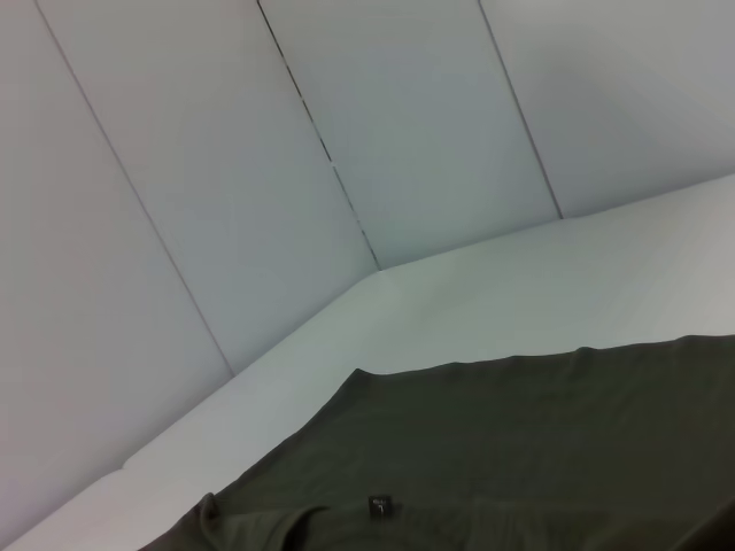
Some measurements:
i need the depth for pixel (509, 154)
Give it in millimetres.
1040
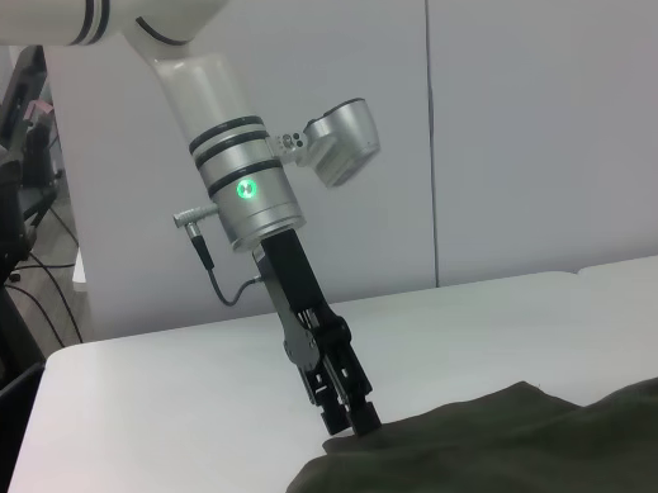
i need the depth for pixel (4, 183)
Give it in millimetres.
1445
